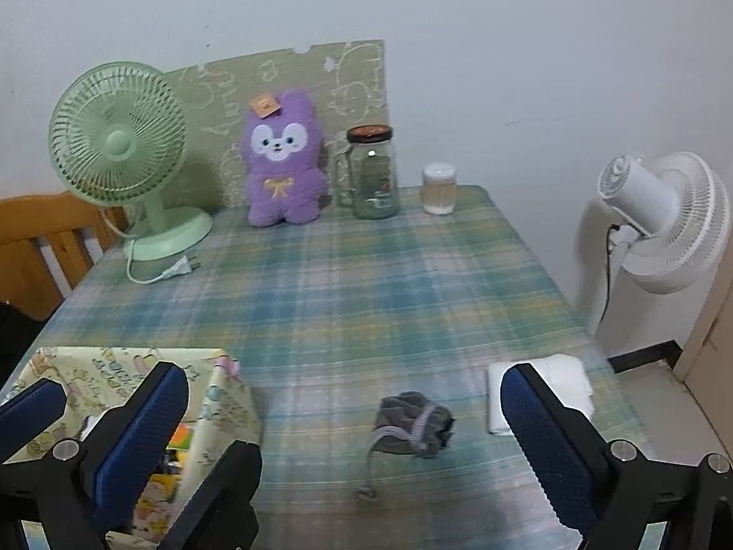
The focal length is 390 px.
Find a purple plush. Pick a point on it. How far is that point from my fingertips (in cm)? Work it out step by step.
Where the fingertips would meet: pixel (346, 364), depth ≈ 12.9 cm
Purple plush: pixel (281, 147), depth ≈ 60.9 cm
Forward = object depth − fingertip depth = 60.9 − 12.9 = 48.0 cm
Right of the fingertips ≈ -10.1 cm
Down from the fingertips ≈ -21.2 cm
Distance = √(forward² + right² + down²) = √(48.0² + (-10.1)² + (-21.2)²) = 53.4 cm
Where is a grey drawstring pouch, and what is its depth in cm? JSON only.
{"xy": [415, 425], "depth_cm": 26.6}
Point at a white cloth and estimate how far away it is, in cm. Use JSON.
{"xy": [563, 374], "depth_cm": 28.8}
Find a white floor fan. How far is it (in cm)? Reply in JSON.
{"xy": [672, 201], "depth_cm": 53.0}
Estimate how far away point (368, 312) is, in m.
0.439
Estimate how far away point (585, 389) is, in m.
0.274
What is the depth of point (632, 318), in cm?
95.7
